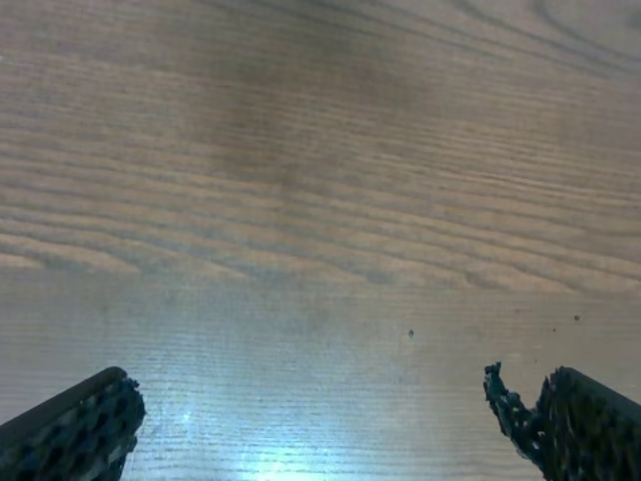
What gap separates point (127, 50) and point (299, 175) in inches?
5.75

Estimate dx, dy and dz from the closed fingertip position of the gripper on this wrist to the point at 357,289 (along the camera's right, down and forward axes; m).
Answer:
(0.024, 0.003, 0.230)

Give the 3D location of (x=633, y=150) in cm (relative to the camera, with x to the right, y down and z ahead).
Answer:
(27.8, -8.0, 36.8)

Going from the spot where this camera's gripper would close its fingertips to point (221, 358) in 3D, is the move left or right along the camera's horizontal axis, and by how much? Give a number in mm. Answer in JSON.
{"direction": "left", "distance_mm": 74}

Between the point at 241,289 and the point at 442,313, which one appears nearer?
the point at 241,289

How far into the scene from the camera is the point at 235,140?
0.32 m

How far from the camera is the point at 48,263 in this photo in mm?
294

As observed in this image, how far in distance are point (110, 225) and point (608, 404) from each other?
0.985 feet

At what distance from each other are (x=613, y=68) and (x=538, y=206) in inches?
5.76

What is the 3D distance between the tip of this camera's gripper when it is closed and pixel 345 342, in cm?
23.2

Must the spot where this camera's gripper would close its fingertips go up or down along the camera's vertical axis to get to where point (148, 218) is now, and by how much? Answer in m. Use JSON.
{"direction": "up", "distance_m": 0.049}

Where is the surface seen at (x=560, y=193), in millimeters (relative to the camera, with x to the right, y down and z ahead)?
(203, -40, 355)

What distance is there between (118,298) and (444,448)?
0.27 meters

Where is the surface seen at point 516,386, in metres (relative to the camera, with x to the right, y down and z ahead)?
(0.159, 0.119, 0.343)

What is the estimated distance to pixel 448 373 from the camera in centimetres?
33.5

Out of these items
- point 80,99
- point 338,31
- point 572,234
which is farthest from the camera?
point 572,234

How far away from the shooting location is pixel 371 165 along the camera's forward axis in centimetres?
33.0

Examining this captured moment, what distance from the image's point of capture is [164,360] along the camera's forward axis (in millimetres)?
303

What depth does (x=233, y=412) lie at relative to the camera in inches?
12.15

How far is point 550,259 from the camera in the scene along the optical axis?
0.35 metres

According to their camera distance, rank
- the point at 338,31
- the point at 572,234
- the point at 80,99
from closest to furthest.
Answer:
the point at 80,99
the point at 338,31
the point at 572,234

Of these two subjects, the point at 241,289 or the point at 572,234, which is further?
the point at 572,234

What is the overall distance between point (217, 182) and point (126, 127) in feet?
0.23

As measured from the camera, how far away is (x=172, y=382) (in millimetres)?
303

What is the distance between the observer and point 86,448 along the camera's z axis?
8.3cm

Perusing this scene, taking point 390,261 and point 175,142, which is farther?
point 390,261

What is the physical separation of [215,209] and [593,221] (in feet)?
1.02
